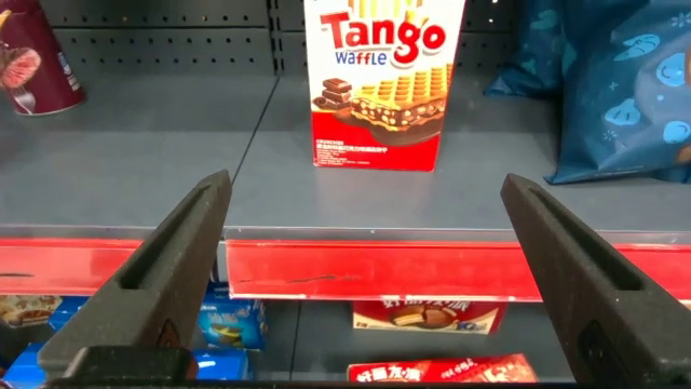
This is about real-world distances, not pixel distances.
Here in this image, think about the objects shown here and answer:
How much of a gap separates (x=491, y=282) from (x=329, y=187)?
5.20 inches

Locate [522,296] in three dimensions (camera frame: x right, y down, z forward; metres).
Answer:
(0.120, 0.069, 0.238)

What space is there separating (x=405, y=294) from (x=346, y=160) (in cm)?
11.3

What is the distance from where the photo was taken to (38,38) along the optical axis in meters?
0.34

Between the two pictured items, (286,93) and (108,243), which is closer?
(108,243)

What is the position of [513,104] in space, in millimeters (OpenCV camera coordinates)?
(186, -99, 387)

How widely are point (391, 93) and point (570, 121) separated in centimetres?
15.5

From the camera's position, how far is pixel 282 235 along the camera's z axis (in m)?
0.24

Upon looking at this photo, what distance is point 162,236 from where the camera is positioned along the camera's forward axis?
3.41 inches

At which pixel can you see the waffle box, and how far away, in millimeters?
(380, 80), 242 millimeters

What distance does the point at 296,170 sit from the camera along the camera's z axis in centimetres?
28.9

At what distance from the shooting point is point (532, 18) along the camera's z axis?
35.5 centimetres

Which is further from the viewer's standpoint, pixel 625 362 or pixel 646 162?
pixel 646 162

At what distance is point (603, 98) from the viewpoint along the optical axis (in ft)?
0.85

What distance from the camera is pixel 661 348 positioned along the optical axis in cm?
6.2

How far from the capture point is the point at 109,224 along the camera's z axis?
243 mm

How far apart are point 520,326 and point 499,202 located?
0.50 m

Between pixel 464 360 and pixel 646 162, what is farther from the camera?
pixel 464 360
